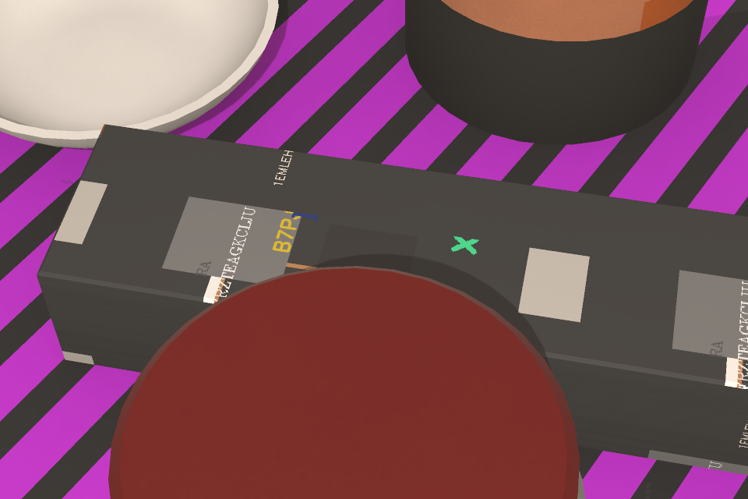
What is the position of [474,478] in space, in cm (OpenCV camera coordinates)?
(1.5, 3.3, 20.5)

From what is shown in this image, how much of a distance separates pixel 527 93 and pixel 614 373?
10.3cm

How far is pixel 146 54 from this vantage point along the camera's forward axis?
421 mm

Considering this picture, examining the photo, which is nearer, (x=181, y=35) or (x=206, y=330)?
(x=206, y=330)

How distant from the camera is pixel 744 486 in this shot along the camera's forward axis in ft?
1.089

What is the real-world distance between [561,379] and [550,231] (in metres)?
0.037

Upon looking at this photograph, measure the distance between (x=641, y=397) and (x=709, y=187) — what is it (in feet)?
0.310

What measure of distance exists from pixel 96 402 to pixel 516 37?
14.4cm

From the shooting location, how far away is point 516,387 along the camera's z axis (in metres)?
0.214

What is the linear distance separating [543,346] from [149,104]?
0.154 m

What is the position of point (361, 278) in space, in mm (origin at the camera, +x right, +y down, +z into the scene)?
(-2, 5, 228)

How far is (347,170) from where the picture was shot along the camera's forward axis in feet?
1.138

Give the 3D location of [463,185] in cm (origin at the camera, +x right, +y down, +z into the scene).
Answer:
(2.2, -1.5, 34.3)

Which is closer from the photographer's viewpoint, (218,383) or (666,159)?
(218,383)

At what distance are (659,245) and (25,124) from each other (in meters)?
0.182

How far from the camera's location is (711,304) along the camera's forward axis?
0.319 meters

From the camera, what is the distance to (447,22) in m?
0.384

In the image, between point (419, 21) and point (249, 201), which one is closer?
point (249, 201)

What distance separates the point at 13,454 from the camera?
34.1cm

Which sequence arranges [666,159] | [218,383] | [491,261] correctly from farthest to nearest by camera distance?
[666,159] > [491,261] > [218,383]

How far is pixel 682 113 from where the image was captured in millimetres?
407

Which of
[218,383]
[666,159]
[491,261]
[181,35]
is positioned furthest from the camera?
[181,35]

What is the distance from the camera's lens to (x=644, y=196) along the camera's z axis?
38.8 cm
